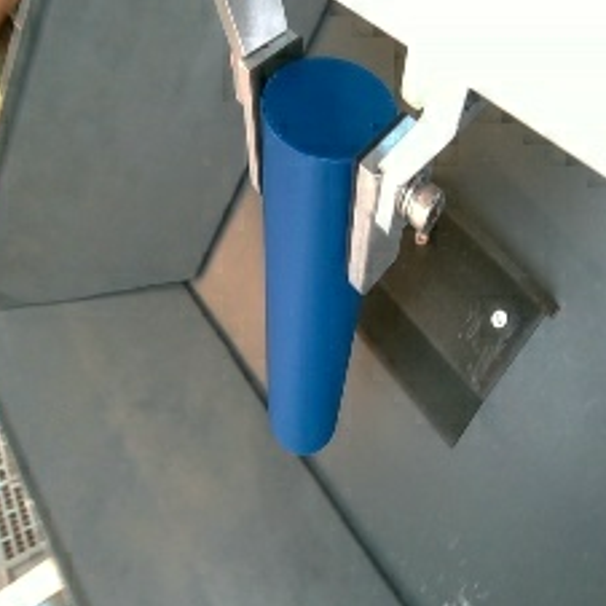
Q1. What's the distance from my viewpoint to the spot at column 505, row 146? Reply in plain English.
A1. Seen from the camera, the spot at column 505, row 146 lies at a depth of 0.317 meters.

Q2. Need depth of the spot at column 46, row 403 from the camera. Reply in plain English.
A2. In camera coordinates, the spot at column 46, row 403 has a depth of 0.415 meters.

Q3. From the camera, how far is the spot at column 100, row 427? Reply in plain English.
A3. Relative to the camera, the spot at column 100, row 427 sits at a depth of 0.408 meters.

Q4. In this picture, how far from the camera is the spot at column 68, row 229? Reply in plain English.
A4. The spot at column 68, row 229 sits 0.430 meters from the camera.

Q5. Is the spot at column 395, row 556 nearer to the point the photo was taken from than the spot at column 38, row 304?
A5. yes

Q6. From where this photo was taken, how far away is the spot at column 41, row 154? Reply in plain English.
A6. From the viewpoint of this photo, the spot at column 41, row 154 is 0.399 meters away.

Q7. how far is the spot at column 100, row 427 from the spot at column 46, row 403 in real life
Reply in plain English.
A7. A string stretched from the spot at column 46, row 403 to the spot at column 100, row 427 would measure 0.061 meters.

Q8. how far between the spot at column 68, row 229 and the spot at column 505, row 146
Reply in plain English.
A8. The actual distance between the spot at column 68, row 229 and the spot at column 505, row 146 is close to 0.415 meters.

